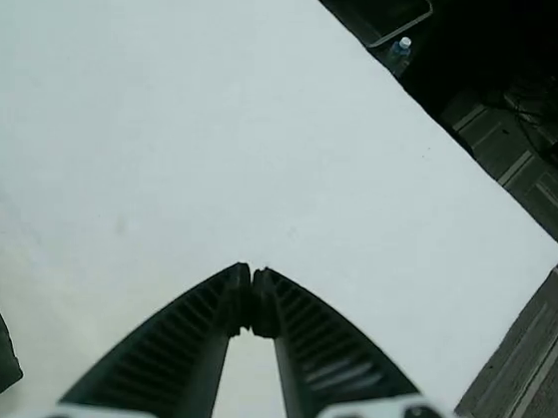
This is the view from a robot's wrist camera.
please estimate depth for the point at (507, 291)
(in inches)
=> around 15.9 in
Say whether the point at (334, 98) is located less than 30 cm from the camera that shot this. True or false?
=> false
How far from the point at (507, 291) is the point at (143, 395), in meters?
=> around 0.395 m
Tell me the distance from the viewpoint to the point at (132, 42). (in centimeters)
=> around 42.0 cm
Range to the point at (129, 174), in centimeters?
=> around 35.3 cm
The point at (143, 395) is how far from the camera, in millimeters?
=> around 85 mm
